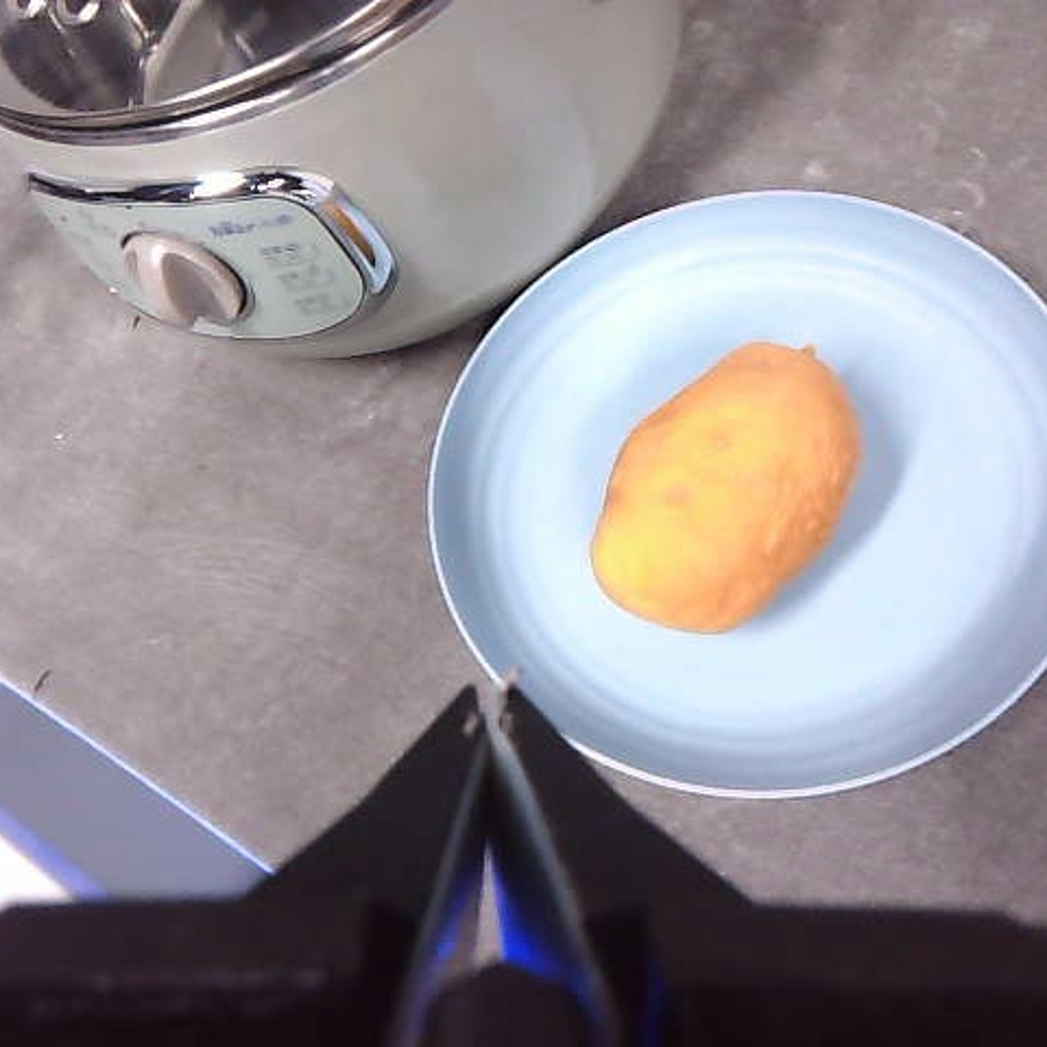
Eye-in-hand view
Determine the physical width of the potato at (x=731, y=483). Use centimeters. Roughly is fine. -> 6
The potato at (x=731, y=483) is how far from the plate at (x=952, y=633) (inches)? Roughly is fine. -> 3
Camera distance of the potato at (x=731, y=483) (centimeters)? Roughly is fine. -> 27
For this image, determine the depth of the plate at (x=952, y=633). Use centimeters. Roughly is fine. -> 29
